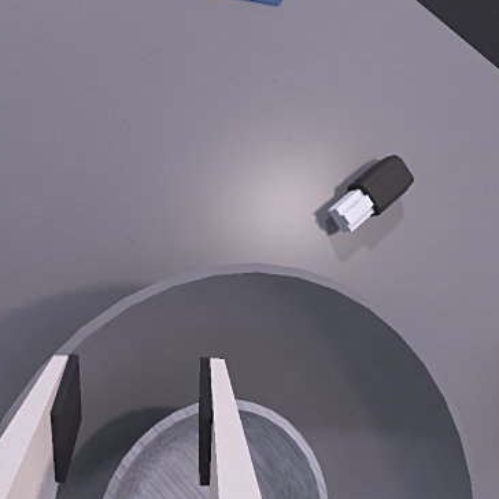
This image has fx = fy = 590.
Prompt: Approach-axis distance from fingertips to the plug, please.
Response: Roughly 126 mm

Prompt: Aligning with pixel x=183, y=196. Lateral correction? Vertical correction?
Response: Right: 7 mm and up: 3 mm

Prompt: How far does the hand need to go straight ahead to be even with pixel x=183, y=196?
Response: Roughly 111 mm

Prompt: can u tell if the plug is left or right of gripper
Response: Right

